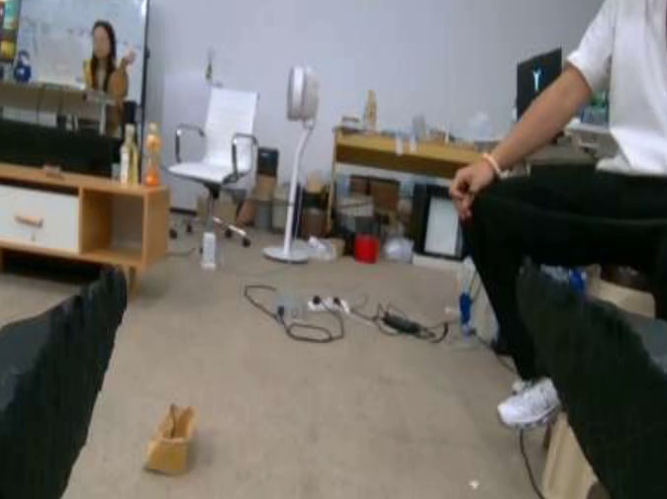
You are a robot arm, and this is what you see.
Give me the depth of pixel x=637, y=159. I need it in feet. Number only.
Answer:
4.1
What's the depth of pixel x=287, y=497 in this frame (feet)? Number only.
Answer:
3.4
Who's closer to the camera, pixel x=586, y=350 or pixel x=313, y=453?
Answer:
pixel x=586, y=350
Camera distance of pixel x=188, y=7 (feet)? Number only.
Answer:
15.2
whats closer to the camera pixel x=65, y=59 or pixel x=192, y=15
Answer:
pixel x=65, y=59
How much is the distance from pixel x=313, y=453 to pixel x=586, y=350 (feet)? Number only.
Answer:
3.9
